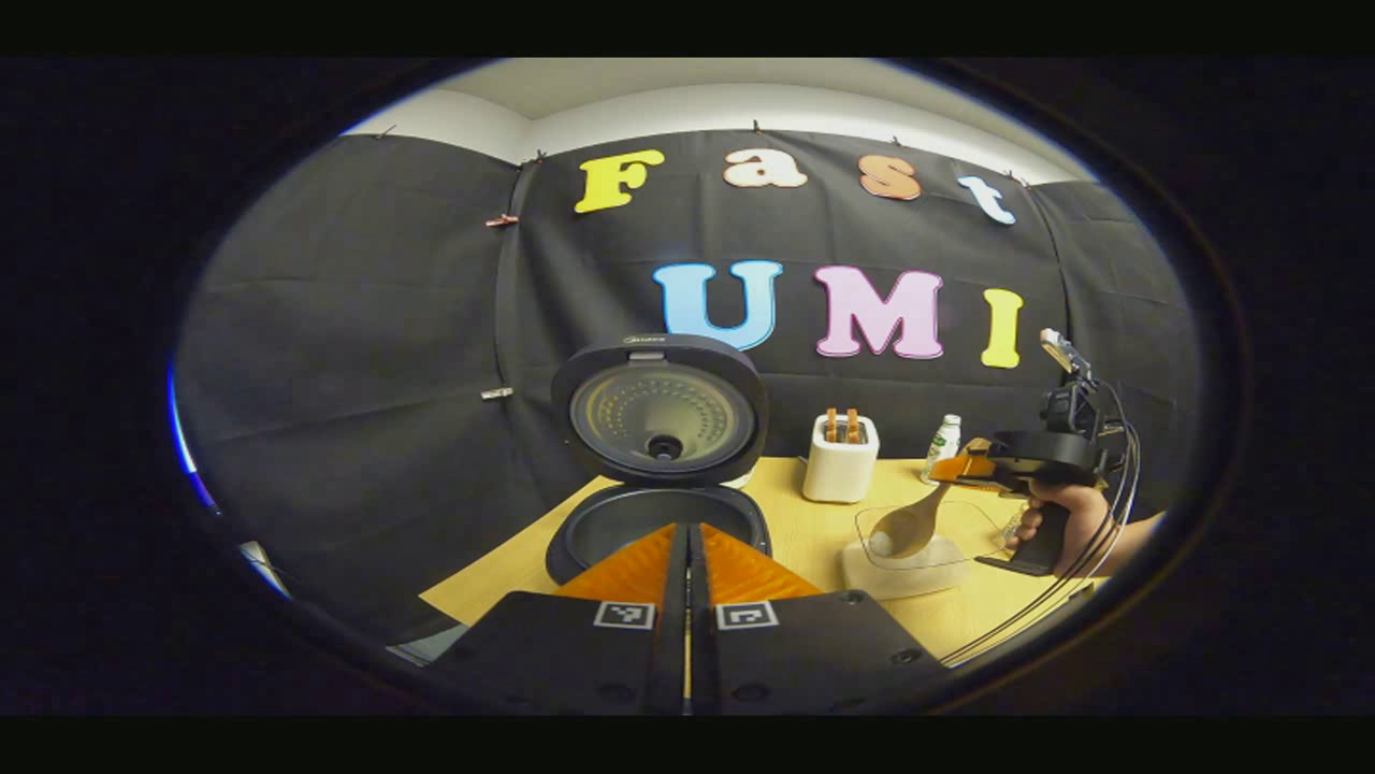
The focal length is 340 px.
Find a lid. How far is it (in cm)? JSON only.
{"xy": [661, 399], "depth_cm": 39.1}
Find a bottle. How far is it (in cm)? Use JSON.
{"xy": [942, 449], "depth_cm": 58.6}
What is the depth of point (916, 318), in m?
0.73
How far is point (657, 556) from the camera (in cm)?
10.9
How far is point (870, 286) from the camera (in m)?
0.76
